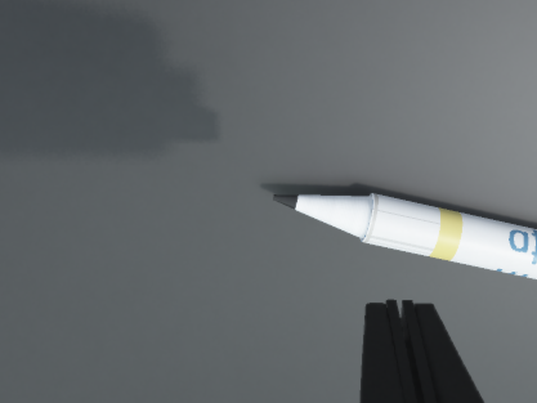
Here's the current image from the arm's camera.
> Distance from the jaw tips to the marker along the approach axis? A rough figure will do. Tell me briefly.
Still 8 centimetres.
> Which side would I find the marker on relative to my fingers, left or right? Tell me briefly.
right
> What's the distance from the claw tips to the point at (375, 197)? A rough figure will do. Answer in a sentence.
I'd put it at 8 centimetres.
